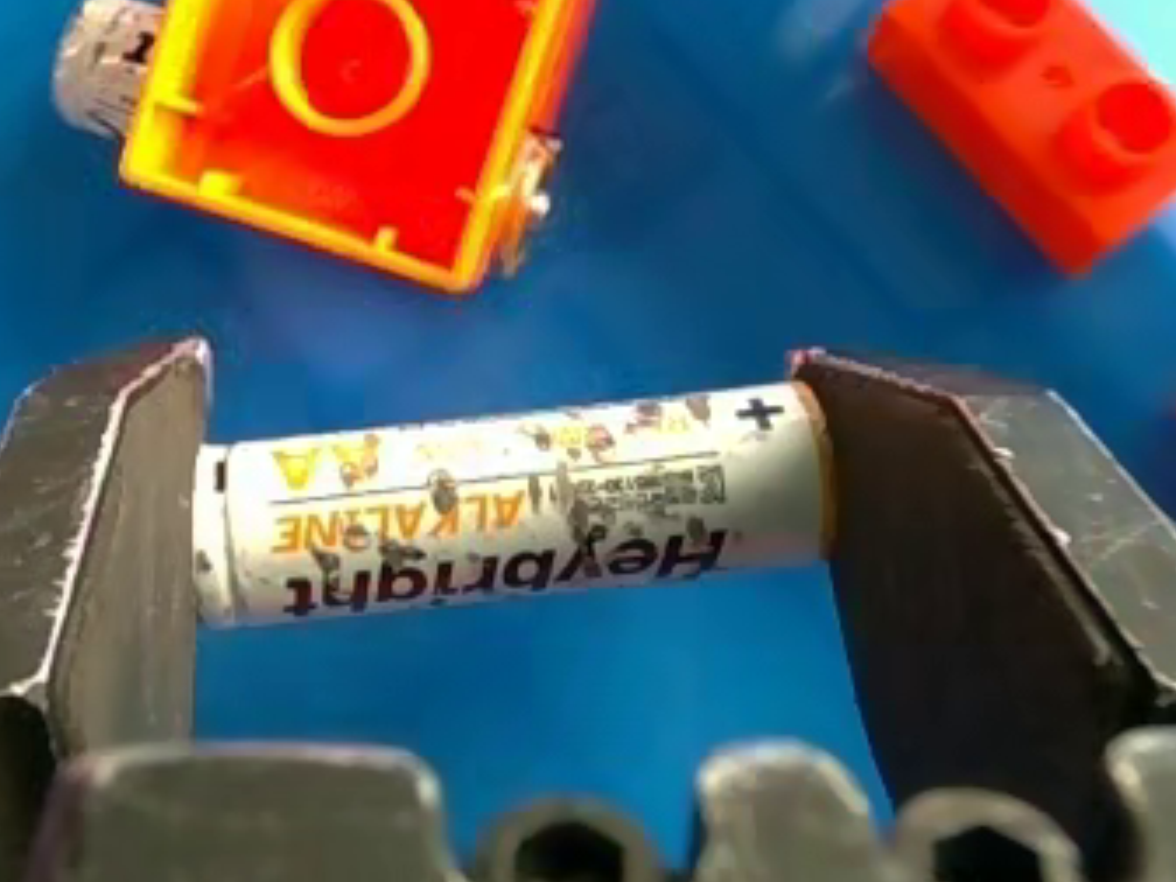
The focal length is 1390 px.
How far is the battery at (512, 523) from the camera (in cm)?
10.3
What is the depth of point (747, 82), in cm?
15.9
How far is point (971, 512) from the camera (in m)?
0.078
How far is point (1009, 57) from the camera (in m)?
0.140
